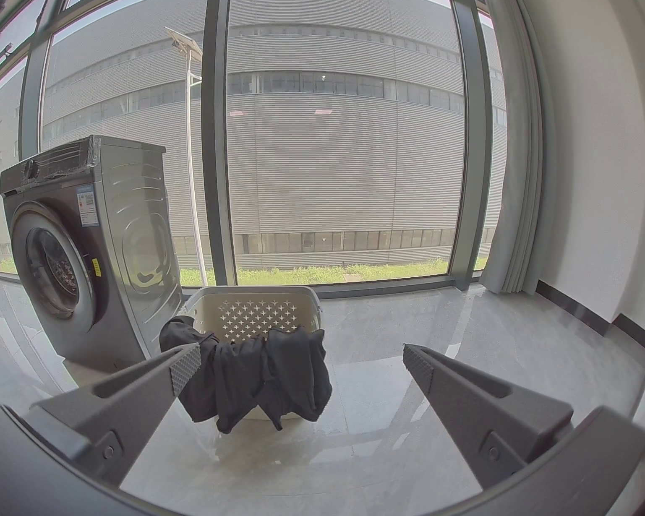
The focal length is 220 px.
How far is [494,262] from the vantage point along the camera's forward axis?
4.024 ft

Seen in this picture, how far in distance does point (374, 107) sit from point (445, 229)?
2.867 feet

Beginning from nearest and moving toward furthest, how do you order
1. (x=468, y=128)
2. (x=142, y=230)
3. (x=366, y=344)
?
(x=142, y=230)
(x=366, y=344)
(x=468, y=128)

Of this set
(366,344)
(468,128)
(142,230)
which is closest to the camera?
(142,230)

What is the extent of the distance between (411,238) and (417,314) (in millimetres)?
459

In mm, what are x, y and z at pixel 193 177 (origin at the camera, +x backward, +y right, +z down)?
(-938, -651, -403)

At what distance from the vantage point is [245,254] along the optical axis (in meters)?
1.165

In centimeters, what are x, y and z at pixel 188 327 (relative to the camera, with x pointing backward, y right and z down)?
(-47.0, -32.5, 17.8)

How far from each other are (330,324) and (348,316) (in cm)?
11.4

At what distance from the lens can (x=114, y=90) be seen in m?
0.658

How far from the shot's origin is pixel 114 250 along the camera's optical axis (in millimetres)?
443

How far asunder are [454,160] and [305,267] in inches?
44.50

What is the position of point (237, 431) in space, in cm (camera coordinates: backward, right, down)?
(-52.9, -23.5, 52.6)

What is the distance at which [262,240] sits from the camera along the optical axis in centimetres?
115.2

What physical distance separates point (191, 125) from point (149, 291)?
32.51 inches

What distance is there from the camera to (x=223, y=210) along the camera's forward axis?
976 millimetres

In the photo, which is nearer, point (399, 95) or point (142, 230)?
point (142, 230)

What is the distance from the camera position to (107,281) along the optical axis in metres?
0.439

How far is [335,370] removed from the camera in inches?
31.17

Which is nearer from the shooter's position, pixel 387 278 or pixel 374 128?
pixel 374 128

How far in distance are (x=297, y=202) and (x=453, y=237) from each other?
1.062 metres

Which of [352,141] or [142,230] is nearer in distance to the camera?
[142,230]

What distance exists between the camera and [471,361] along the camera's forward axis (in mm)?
797
